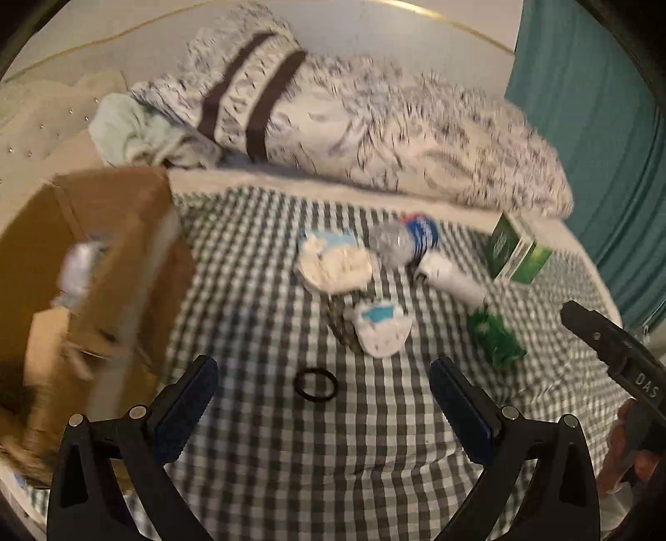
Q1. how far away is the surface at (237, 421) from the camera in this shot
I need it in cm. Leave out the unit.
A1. 19.4

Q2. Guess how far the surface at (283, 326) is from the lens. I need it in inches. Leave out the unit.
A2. 10.3

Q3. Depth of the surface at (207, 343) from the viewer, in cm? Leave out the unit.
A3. 23.7

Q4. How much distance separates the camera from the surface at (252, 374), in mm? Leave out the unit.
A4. 224

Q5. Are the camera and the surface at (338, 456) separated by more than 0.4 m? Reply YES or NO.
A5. NO.

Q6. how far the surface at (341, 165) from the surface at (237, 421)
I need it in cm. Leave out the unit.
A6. 40.3

